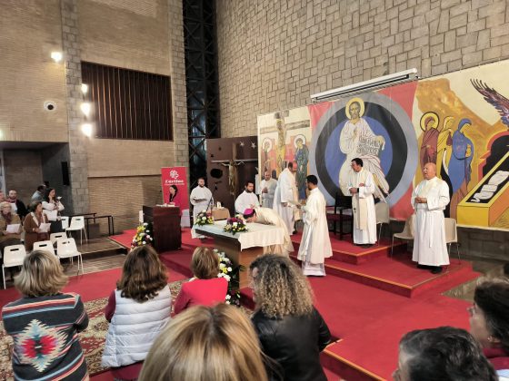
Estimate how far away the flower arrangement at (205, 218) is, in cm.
599.2
